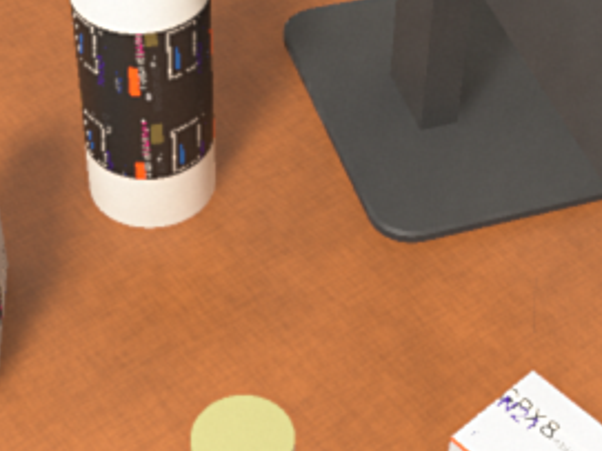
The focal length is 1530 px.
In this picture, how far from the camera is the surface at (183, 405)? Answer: 82.8 centimeters
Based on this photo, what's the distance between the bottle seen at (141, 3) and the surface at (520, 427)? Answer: 28.8 centimeters
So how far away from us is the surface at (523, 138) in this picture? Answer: 95.8 centimeters
